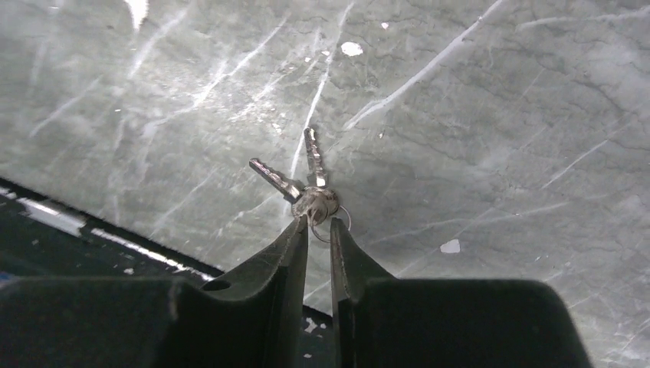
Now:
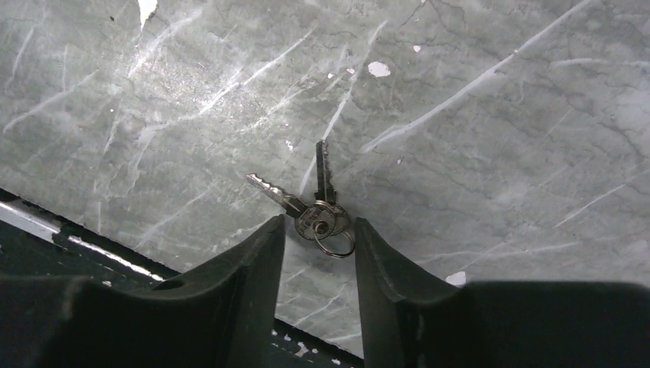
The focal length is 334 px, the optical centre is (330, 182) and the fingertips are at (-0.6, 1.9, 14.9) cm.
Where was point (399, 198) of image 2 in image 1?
[386, 171]
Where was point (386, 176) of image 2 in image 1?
[371, 151]
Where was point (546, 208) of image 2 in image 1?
[530, 170]
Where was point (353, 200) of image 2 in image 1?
[342, 176]
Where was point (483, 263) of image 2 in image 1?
[475, 229]
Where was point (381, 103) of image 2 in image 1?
[357, 81]
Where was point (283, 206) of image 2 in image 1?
[280, 191]
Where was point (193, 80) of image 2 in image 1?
[185, 75]
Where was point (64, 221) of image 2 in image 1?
[86, 215]
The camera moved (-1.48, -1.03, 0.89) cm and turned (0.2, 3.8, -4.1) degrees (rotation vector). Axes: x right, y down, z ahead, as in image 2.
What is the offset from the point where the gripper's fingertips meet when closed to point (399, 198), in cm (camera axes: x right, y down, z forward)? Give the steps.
Same point in image 1: (386, 171)
Lens distortion: small
With the camera's turn undone = (386, 171) rotated by (-0.2, -3.8, 4.1) degrees = (364, 175)
Parallax in x = 364 − 399 = -35 px
Pixels from centre = 364 − 330 = 34 px
Depth = (focal length × move right − pixels from centre × move ahead) / parallax = (334 × (-1.48) − 34 × 0.89) / (-35) = (-494.32 − 30.26) / (-35) = -524.58 / (-35) = 15.0 cm
Right of the camera = (x − centre x) × depth / focal length = (399 − 330) × 15.0 / 334 = 3.1 cm
Down from the camera = (y − centre y) × depth / focal length = (198 − 182) × 15.0 / 334 = 0.7 cm
From the fingertips = (right, down, depth) − fingertips = (3.1, 0.7, 15.0) − (-0.6, 1.9, 14.9) = (3.7, -1.2, 0.1) cm
Is that point where the fingertips would close? maybe
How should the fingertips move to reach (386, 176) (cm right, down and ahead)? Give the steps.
Same point in image 1: (371, 151)
Lens distortion: small
With the camera's turn undone = (371, 151) rotated by (-0.2, -3.8, 4.1) degrees = (351, 155)
Parallax in x = 351 − 386 = -35 px
Pixels from centre = 351 − 330 = 21 px
Depth = (focal length × move right − pixels from centre × move ahead) / parallax = (334 × (-1.48) − 21 × 0.89) / (-35) = (-494.32 − 18.69) / (-35) = -513.01 / (-35) = 14.7 cm
Right of the camera = (x − centre x) × depth / focal length = (386 − 330) × 14.7 / 334 = 2.5 cm
Down from the camera = (y − centre y) × depth / focal length = (176 − 182) × 14.7 / 334 = -0.3 cm
From the fingertips = (right, down, depth) − fingertips = (2.5, -0.3, 14.7) − (-0.6, 1.9, 14.9) = (3.1, -2.2, -0.2) cm
Is that point where the fingertips would close? maybe
